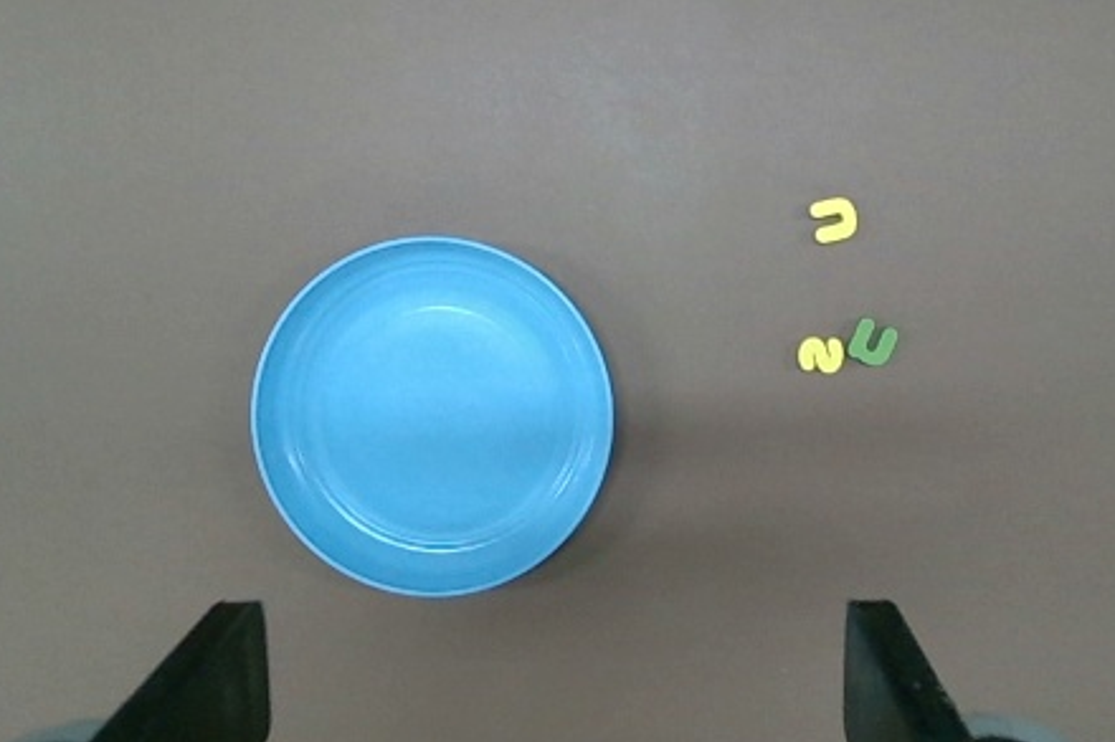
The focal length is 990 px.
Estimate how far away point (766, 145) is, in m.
0.556
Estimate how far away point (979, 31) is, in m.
0.554
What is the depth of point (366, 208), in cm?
56.0
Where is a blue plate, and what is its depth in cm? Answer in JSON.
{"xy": [429, 386], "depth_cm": 55.6}
